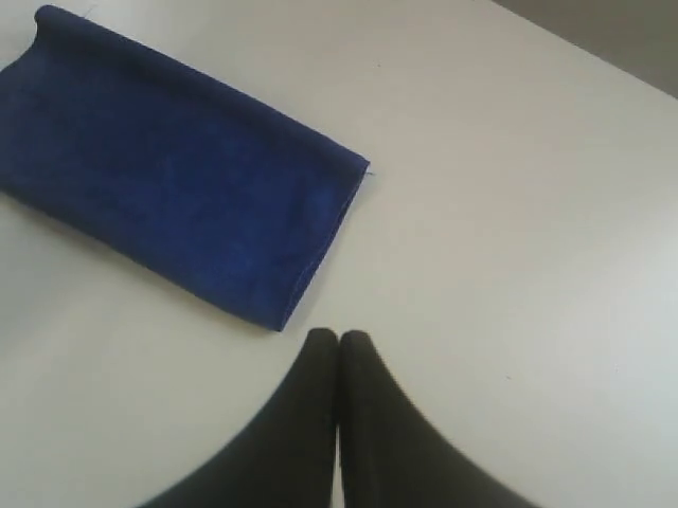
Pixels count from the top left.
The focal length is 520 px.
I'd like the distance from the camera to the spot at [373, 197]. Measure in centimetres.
44.1 cm

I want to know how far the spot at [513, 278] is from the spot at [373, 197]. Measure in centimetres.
13.2 cm

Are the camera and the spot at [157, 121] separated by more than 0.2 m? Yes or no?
yes

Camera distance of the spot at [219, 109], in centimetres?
43.5 cm

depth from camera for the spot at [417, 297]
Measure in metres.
0.406 m

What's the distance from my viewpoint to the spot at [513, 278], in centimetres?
42.7 cm

